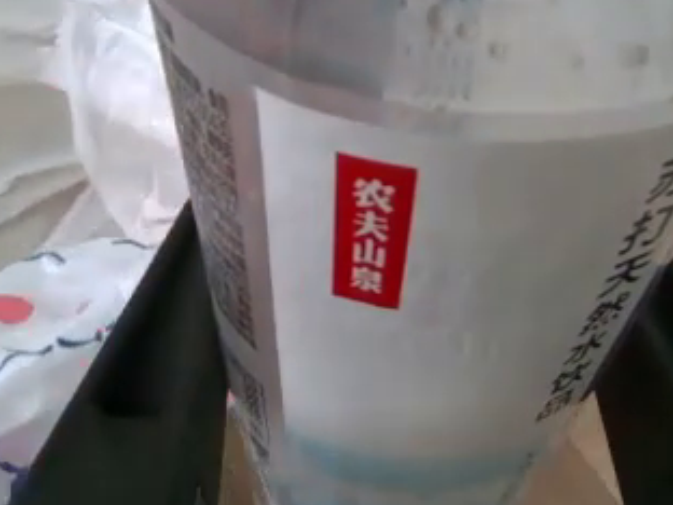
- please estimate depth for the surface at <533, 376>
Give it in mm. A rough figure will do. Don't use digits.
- seventy-nine millimetres
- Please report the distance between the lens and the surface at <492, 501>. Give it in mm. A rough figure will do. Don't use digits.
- one hundred five millimetres
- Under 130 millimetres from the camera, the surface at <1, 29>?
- no
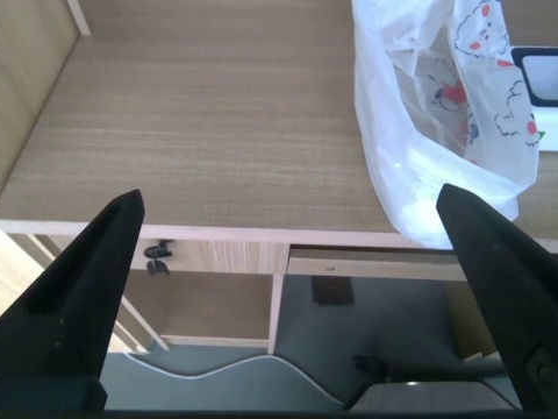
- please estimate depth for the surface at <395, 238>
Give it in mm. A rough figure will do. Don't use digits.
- four hundred one millimetres
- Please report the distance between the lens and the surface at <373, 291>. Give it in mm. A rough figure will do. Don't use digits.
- one thousand one hundred five millimetres
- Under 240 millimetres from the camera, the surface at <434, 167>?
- no
